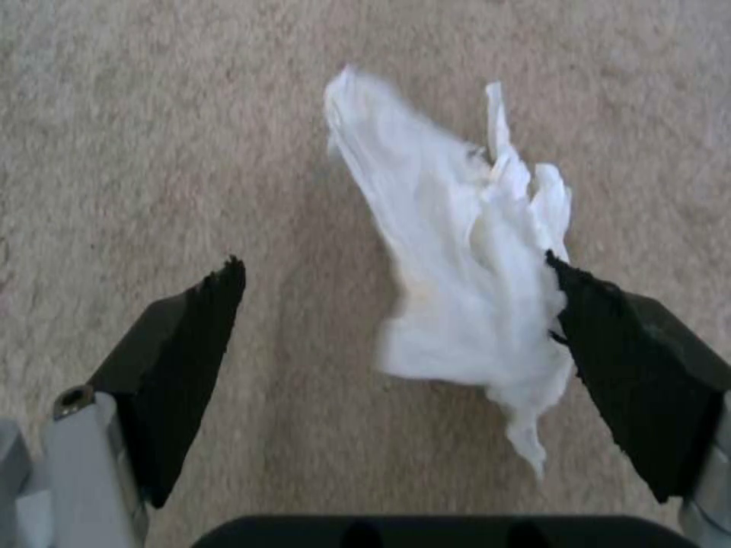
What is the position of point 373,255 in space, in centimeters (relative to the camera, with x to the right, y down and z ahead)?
(0.3, -0.6, 15.4)

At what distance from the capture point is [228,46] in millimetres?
191

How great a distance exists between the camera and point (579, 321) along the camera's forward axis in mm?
109

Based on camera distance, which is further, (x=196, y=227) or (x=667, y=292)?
(x=196, y=227)

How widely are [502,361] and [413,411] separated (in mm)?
34

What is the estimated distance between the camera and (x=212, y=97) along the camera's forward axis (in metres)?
0.182

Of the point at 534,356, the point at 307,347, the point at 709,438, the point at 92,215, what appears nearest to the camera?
the point at 709,438

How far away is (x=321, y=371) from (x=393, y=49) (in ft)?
0.394

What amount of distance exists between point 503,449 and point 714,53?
16.3 cm

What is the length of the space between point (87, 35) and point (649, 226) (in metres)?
0.282

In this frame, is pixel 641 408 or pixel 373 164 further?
pixel 373 164

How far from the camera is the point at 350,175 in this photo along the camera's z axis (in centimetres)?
16.4

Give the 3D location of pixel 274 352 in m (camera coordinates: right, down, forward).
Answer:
(-0.036, 0.023, 0.146)

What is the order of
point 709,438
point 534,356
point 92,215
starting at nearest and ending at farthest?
point 709,438 → point 534,356 → point 92,215

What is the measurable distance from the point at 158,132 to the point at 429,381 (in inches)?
6.08

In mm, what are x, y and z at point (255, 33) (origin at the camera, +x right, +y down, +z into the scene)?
(-57, -93, 191)

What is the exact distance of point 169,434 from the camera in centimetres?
8.1

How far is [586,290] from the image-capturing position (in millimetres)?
107

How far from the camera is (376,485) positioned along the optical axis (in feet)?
0.427

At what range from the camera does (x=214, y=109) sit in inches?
7.10

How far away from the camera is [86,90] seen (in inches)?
7.52

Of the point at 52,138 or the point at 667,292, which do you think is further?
the point at 52,138

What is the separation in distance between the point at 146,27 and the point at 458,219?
0.605 ft
